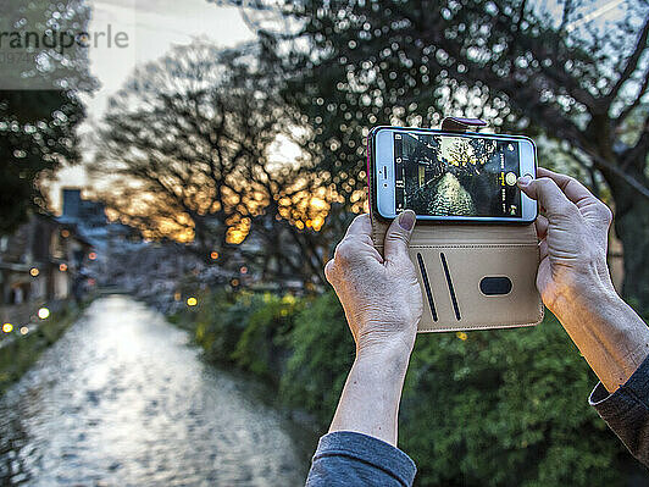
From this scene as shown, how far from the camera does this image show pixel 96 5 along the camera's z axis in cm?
243

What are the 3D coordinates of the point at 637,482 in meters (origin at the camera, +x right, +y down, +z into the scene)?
(1.28, 0.98, 2.35)

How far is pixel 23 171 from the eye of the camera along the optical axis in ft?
9.04

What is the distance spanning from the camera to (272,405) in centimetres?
573

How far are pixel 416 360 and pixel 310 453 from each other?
58.1 inches

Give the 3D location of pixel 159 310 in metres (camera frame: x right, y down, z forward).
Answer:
(-5.34, 2.17, 18.42)

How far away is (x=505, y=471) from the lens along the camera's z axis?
8.69ft

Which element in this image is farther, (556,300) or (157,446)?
(157,446)

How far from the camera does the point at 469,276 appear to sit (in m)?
0.70

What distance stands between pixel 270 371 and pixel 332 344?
3.03 meters

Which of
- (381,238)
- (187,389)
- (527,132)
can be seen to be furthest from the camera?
(187,389)

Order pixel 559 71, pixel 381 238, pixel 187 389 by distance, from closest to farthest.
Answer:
pixel 381 238
pixel 559 71
pixel 187 389

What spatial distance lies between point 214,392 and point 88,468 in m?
2.71

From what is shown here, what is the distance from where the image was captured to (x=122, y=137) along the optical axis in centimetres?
783

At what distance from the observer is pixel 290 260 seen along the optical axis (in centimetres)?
605

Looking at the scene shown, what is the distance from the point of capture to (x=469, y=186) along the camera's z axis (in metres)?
0.75

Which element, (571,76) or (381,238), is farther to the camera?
(571,76)

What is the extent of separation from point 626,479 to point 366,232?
2318 mm

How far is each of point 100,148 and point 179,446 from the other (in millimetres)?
4546

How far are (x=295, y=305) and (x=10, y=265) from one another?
4.92 m

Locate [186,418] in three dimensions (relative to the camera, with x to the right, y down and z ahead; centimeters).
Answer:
(-130, 164, 536)

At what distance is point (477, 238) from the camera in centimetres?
73
